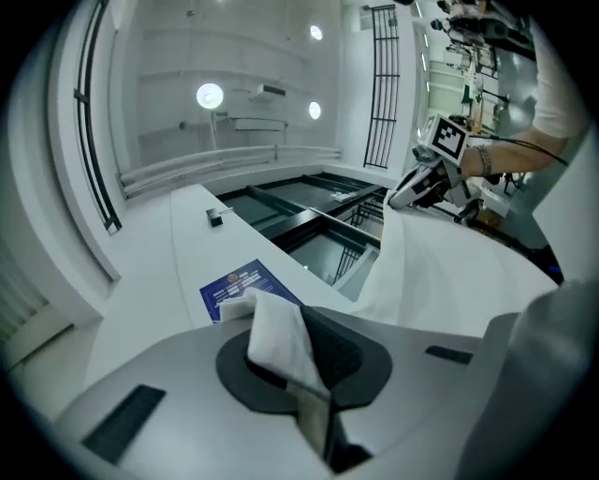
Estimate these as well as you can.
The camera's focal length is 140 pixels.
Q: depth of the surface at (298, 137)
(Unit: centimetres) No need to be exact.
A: approximately 382 cm
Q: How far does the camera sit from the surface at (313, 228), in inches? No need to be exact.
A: approximately 64 in
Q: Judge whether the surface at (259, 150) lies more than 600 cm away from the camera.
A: no
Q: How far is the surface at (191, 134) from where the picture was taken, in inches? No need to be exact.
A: approximately 83 in
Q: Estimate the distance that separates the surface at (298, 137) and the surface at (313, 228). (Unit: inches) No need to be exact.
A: approximately 145 in
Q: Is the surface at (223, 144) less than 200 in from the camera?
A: yes
